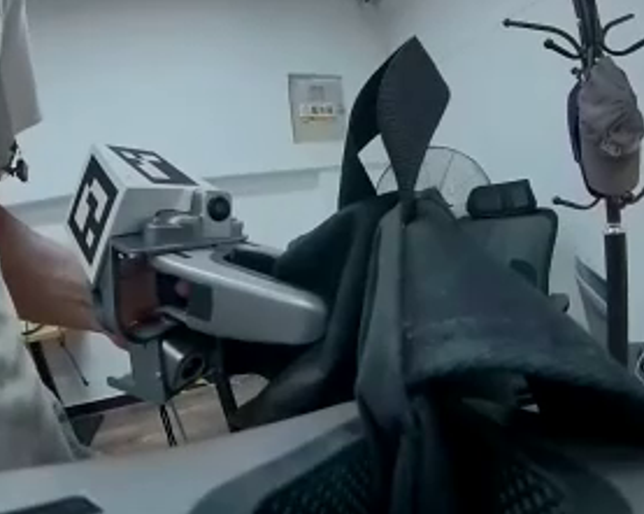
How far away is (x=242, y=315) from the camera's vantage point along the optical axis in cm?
18.7

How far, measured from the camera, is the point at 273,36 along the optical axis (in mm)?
2522

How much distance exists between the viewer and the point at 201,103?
2406 mm

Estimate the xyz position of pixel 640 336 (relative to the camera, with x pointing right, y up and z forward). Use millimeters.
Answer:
(1500, -429, 1231)

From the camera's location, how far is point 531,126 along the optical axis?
1621 millimetres

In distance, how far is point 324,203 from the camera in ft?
9.14

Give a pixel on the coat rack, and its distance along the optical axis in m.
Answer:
(617, 289), 0.577 m

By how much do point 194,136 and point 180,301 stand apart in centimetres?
249.5

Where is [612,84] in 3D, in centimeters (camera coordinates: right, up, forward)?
(51.6, 32.2, 45.1)

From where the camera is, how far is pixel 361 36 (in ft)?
9.03

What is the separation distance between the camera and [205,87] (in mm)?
2401

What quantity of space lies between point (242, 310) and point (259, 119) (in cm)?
261.5

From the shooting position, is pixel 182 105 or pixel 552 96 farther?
pixel 182 105

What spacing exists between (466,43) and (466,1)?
0.30 metres

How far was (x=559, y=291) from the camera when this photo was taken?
5.454 ft

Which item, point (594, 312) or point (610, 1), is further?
point (610, 1)

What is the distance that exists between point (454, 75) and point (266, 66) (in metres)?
1.42

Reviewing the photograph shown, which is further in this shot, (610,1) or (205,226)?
(610,1)
